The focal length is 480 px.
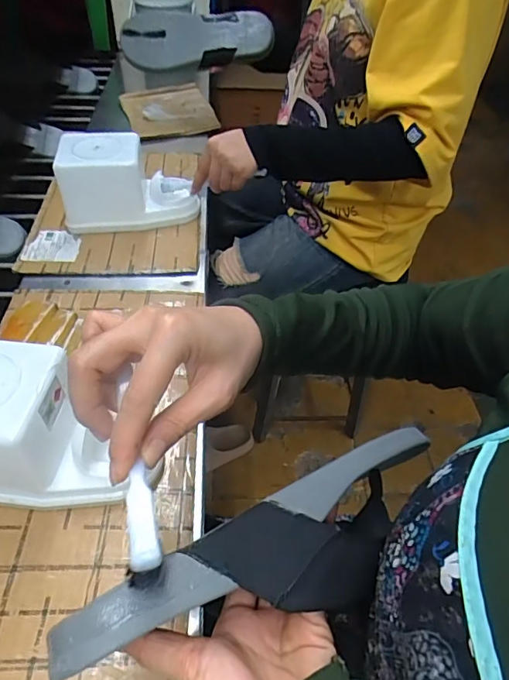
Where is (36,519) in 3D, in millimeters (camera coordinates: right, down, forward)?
(-183, 151, 400)

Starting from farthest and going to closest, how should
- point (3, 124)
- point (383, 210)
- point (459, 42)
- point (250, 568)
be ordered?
point (3, 124) → point (383, 210) → point (459, 42) → point (250, 568)

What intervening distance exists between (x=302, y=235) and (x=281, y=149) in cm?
23.8

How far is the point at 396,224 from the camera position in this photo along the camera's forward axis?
2.684 ft

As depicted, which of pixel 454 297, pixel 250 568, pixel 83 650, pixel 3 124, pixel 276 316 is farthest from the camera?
pixel 3 124

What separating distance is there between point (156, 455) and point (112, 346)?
61 mm

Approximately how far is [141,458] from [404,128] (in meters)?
0.555

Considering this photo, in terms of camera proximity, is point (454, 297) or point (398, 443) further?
point (454, 297)

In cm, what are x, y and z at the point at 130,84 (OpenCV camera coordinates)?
(-34.1, -70.1, 130.7)

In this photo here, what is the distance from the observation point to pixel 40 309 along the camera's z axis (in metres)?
0.521

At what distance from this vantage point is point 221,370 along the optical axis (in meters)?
0.267

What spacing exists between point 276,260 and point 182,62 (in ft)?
1.274

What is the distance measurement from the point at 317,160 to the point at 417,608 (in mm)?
557

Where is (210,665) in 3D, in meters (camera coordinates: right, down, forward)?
(-0.020, 0.148, 0.217)

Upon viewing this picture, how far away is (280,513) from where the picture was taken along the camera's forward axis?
26.4cm

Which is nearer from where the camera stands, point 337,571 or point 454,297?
point 337,571

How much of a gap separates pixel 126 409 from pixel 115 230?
52.7 cm

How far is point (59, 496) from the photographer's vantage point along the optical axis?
1.296 ft

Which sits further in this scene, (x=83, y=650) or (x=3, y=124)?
(x=3, y=124)

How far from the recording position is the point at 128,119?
101.1 cm

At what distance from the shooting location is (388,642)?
0.750 feet

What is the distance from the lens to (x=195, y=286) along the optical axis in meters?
0.623

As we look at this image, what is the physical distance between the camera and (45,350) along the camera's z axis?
39.4 cm
